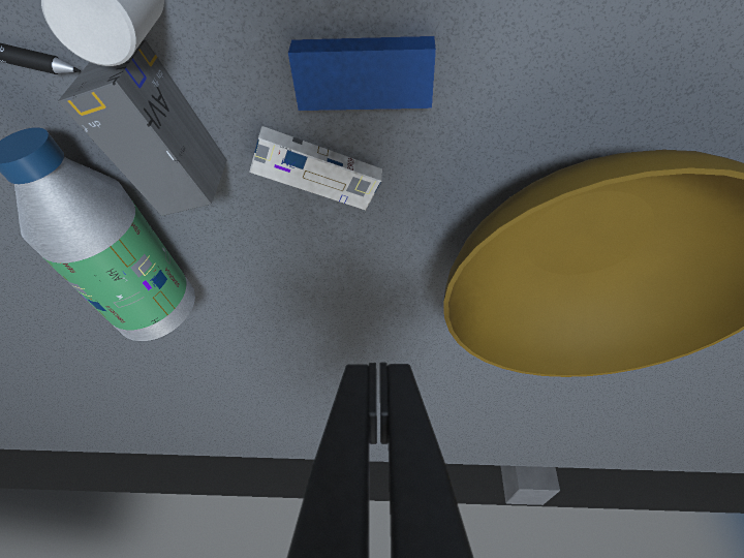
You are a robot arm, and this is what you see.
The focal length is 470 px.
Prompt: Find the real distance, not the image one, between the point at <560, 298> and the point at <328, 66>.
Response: 24.5 centimetres

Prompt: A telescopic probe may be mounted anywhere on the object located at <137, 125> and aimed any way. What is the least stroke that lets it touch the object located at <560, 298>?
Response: 13.9 centimetres

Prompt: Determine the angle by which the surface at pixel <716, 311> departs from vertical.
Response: 25°

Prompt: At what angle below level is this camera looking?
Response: 38°

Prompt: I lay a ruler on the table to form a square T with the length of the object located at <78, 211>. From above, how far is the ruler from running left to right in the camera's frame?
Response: 9°

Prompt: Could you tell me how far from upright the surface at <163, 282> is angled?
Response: 17°

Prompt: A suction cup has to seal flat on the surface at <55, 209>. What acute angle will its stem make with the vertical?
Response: 39°

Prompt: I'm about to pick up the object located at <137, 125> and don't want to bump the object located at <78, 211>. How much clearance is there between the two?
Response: 2.7 centimetres

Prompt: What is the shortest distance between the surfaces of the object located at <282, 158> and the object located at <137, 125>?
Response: 1.5 centimetres

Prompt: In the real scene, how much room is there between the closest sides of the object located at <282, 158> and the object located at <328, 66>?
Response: 2.5 centimetres

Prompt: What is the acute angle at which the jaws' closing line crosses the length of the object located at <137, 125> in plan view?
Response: 73°

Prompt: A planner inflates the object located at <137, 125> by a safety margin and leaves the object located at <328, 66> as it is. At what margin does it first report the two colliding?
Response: 5.9 centimetres

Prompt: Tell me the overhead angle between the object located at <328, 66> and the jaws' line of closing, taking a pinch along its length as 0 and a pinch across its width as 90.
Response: 1°

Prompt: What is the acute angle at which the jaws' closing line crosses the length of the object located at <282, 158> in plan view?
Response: 24°

